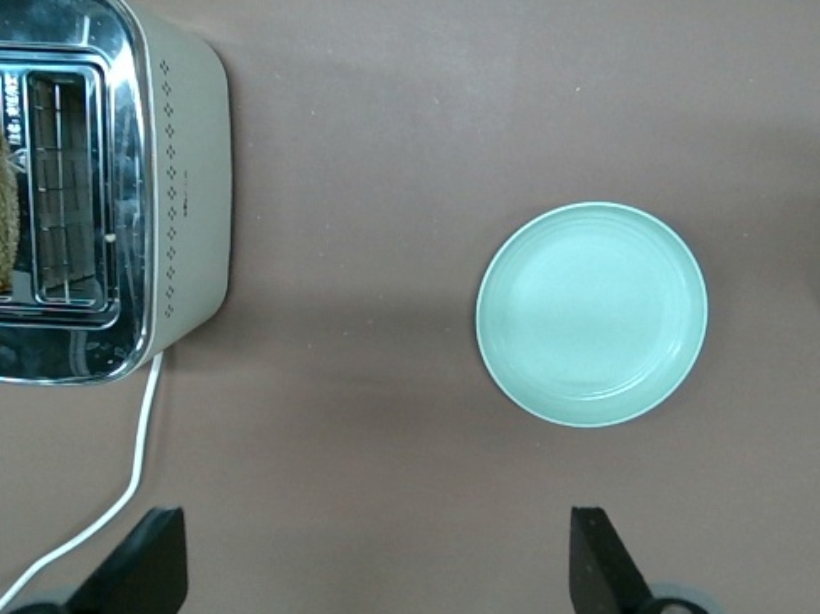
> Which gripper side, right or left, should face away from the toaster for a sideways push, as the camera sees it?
right
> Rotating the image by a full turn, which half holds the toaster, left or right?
left
